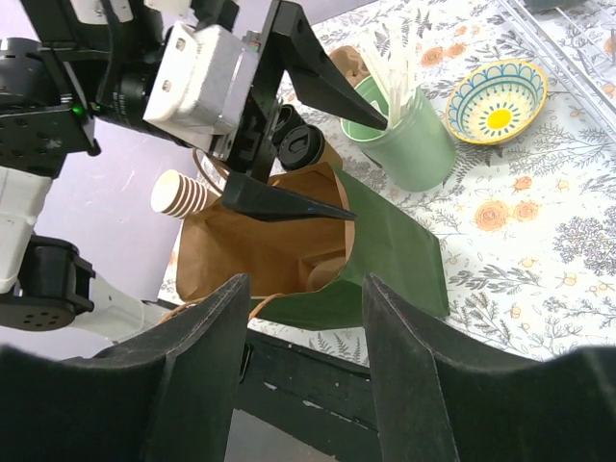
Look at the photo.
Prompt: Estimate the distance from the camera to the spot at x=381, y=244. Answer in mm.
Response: 356 mm

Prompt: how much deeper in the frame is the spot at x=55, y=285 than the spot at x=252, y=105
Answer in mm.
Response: 172 mm

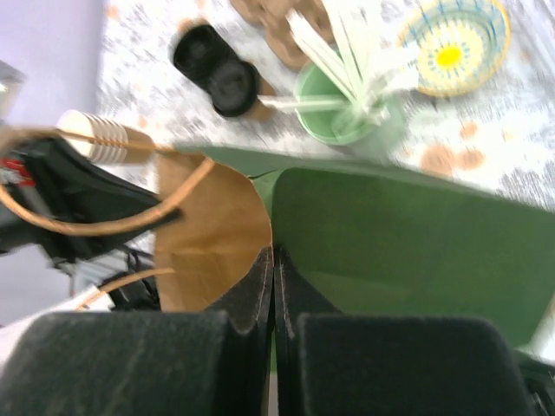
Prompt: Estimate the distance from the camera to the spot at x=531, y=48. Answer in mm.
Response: 420 mm

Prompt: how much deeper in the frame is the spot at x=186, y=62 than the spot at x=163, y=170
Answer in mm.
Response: 276 mm

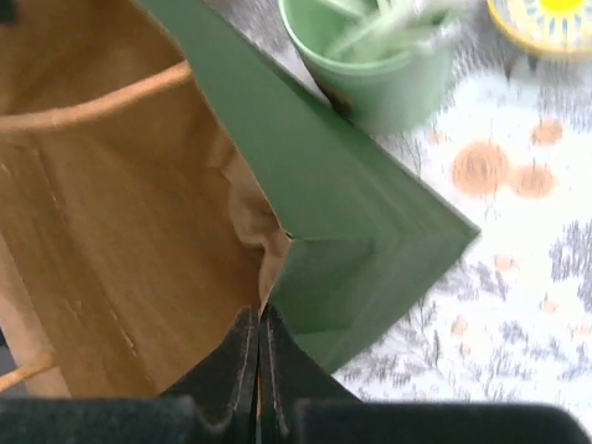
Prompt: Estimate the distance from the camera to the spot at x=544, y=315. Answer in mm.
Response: 388 mm

